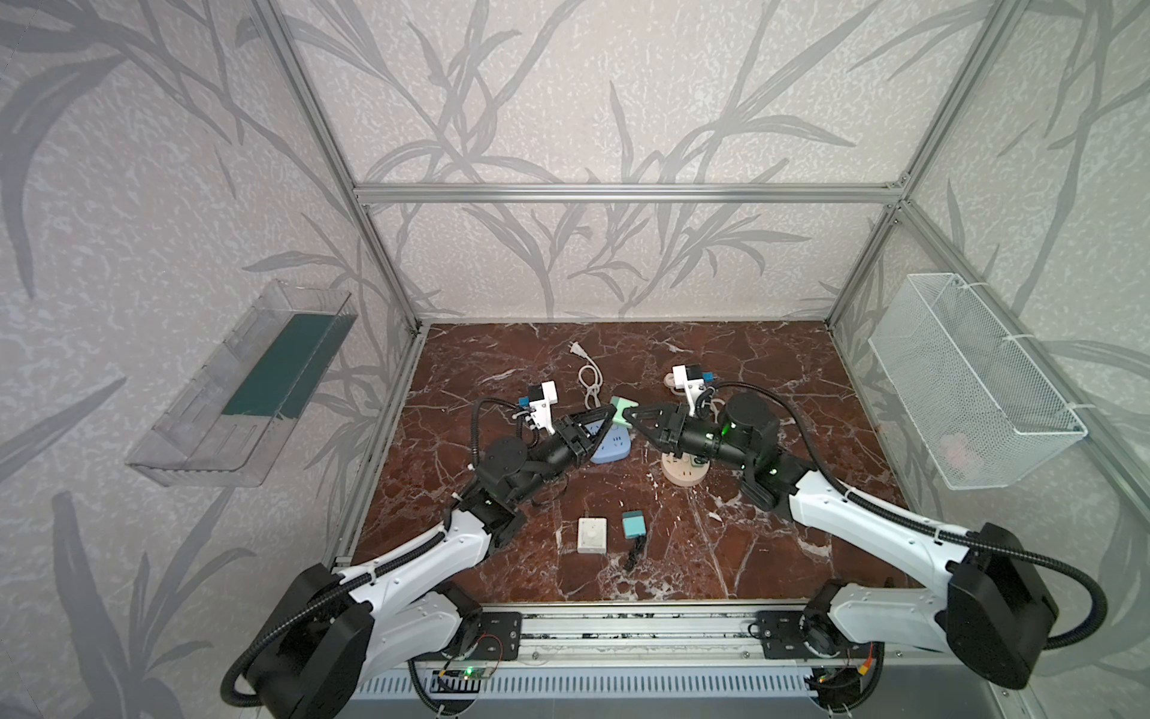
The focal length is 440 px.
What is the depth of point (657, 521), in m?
0.882
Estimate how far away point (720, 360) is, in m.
1.156
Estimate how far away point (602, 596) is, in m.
0.796
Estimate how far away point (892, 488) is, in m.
0.933
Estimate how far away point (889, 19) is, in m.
0.751
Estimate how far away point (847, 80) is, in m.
0.826
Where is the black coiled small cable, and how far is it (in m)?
(640, 541), 0.842 m
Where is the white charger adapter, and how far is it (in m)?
(592, 534), 0.840 m
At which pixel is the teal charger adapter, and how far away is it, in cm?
(633, 522), 86.6 cm
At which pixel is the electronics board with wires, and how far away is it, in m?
(483, 657), 0.728 m
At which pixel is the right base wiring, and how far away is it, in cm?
(844, 688), 71.9 cm
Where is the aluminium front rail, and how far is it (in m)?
(554, 634), 0.766 m
